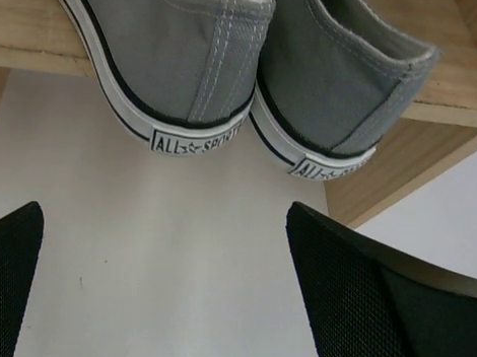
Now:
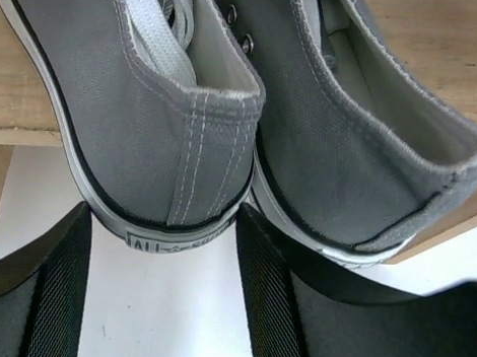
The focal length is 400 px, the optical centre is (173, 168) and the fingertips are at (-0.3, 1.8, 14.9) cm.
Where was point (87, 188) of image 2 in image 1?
[119, 95]
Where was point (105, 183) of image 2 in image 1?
[136, 88]
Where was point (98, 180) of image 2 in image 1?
[130, 86]
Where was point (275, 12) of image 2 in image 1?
out of view
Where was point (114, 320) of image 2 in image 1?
[91, 273]
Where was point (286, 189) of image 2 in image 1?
[281, 103]
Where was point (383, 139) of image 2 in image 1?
[361, 47]
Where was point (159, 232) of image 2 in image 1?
[181, 128]
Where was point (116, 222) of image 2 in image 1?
[144, 122]
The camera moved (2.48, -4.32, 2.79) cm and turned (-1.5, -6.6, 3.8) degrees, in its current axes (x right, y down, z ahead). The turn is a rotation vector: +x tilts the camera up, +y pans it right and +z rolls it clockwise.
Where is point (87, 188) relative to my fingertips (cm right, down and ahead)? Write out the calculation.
In image 1: (119, 95)
Lens distortion: small
With the camera's turn undone = (119, 95) rotated by (1.5, 6.6, -3.8) degrees = (160, 87)
Parallax in y = 87 - 188 = -101 px
Pixels from centre = 87 - 168 = -81 px
Depth = (focal length * move down - pixels from centre * move ahead) / parallax = (400 * (-4.32) - (-81) * 2.79) / (-101) = (-1728 - (-225.99)) / (-101) = -1502.01 / (-101) = 14.9 cm
Right of the camera = (x - centre x) * depth / focal length = (87 - 173) * 14.9 / 400 = -3.2 cm
Down from the camera = (y - centre y) * depth / focal length = (188 - 168) * 14.9 / 400 = 0.7 cm
Offset = (right, down, depth) - fingertips = (-3.2, 0.7, 14.9) - (-0.3, 1.8, 14.9) = (-2.9, -1.1, 0.0) cm
Between the fingers? maybe
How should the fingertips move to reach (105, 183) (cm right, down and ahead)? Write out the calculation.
In image 1: (136, 88)
Lens distortion: small
With the camera's turn undone = (136, 88) rotated by (1.5, 6.6, -3.8) degrees = (177, 79)
Parallax in y = 79 - 183 = -104 px
Pixels from centre = 79 - 168 = -89 px
Depth = (focal length * move down - pixels from centre * move ahead) / parallax = (400 * (-4.32) - (-89) * 2.79) / (-104) = (-1728 - (-248.31)) / (-104) = -1479.69 / (-104) = 14.2 cm
Right of the camera = (x - centre x) * depth / focal length = (105 - 173) * 14.2 / 400 = -2.4 cm
Down from the camera = (y - centre y) * depth / focal length = (183 - 168) * 14.2 / 400 = 0.5 cm
Offset = (right, down, depth) - fingertips = (-2.4, 0.5, 14.2) - (-0.3, 1.8, 14.9) = (-2.1, -1.3, -0.7) cm
Between the fingers? maybe
